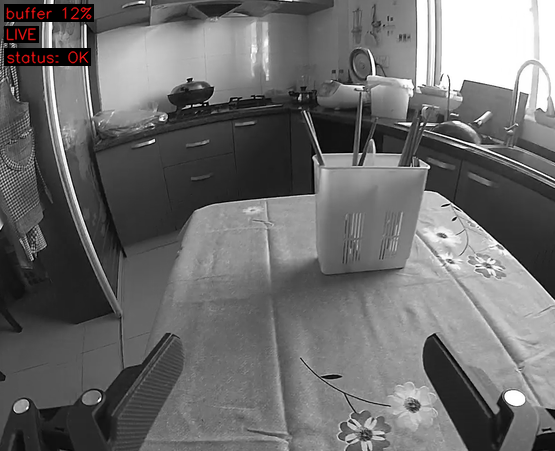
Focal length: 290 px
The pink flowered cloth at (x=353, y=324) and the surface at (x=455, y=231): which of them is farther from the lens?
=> The surface at (x=455, y=231).
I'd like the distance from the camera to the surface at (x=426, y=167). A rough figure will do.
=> 32 cm.
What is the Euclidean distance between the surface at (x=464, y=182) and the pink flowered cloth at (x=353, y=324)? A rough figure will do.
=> 78 cm.
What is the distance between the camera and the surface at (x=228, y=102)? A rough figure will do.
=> 206 cm.
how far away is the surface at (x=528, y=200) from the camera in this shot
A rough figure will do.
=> 60 cm.
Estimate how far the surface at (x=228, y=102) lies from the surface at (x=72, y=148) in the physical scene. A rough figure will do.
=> 125 cm.
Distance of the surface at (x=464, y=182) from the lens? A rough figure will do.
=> 82 cm.
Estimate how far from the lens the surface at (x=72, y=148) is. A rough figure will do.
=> 112 cm.
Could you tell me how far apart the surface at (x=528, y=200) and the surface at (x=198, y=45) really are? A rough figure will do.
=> 226 cm.
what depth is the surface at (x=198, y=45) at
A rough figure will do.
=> 187 cm.
